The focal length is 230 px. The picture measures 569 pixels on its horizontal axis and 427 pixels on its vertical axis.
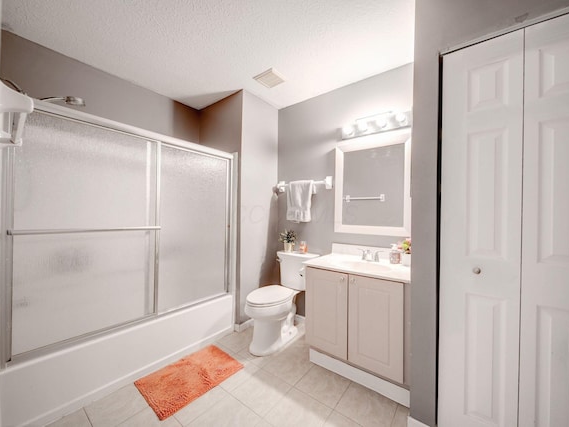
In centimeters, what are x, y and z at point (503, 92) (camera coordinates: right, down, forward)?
(100, -55, 101)

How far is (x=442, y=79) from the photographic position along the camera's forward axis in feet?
3.79

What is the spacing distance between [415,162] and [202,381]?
77.1 inches

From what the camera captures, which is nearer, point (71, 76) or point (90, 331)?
point (90, 331)

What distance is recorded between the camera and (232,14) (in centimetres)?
147

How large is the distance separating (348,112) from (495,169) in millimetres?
1424

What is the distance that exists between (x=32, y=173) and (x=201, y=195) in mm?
1030

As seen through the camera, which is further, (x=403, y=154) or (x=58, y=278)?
(x=403, y=154)

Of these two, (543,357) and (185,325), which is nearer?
(543,357)

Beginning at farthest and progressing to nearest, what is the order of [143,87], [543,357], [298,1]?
[143,87], [298,1], [543,357]

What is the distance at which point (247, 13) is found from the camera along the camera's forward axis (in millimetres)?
1455

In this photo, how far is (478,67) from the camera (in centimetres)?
106

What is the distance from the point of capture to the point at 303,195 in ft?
7.75

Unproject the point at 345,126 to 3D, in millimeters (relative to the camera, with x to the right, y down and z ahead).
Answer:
(581, -820, 2159)

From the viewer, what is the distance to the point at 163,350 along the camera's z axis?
1.80 m

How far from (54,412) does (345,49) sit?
2.92m

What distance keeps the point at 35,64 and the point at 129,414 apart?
247 centimetres

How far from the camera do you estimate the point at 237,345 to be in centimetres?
207

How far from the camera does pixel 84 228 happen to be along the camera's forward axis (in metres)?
1.50

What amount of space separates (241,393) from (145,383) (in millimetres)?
669

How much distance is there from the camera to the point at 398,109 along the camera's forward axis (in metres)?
1.90

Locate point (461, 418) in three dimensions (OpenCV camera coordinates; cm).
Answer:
(87, 101, 110)

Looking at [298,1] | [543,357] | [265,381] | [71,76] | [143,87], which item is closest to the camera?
[543,357]
